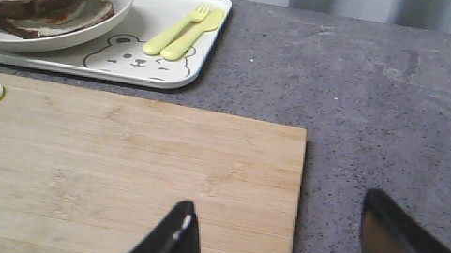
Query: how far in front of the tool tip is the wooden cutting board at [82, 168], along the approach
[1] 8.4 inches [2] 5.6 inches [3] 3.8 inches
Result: 1
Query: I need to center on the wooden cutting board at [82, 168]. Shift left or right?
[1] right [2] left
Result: 2
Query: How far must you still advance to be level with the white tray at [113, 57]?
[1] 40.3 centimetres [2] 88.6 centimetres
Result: 1
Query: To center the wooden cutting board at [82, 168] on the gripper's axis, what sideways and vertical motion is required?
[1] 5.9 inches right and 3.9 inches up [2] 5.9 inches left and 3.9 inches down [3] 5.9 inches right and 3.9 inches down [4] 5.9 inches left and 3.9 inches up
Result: 2
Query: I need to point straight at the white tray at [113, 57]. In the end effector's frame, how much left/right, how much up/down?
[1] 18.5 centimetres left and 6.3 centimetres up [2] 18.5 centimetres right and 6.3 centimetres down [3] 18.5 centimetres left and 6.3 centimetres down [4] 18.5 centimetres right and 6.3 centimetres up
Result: 3
